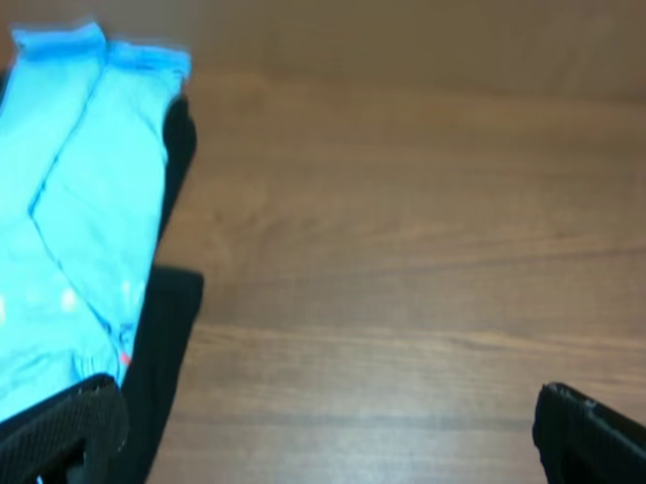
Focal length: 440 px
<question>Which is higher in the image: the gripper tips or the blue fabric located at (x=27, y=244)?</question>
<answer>the blue fabric located at (x=27, y=244)</answer>
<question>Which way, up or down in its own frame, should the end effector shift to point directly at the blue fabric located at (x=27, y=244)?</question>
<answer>down</answer>
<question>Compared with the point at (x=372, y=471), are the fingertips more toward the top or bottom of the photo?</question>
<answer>top</answer>
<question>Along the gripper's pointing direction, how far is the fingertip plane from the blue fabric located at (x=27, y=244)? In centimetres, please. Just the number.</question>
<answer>26.1</answer>
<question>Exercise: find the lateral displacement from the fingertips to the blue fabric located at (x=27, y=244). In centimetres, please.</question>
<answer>25.8 left</answer>
